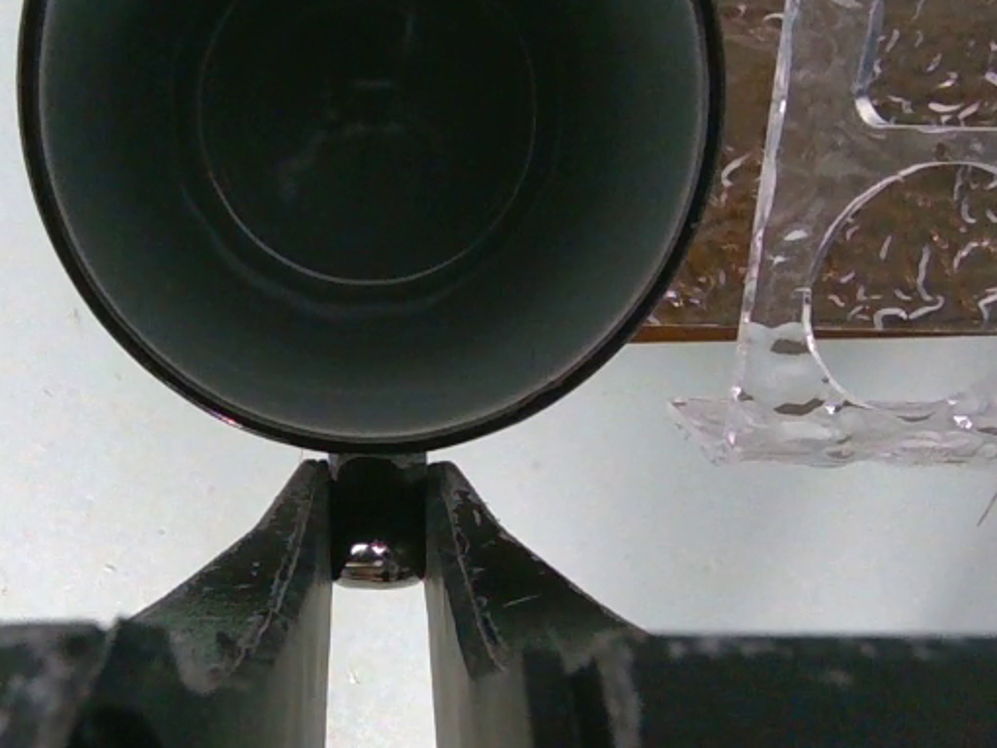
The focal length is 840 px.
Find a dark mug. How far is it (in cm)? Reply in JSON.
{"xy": [372, 102], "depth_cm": 18.3}
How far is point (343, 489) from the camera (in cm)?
13.1
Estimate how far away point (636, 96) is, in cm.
12.3
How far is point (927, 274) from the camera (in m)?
0.199
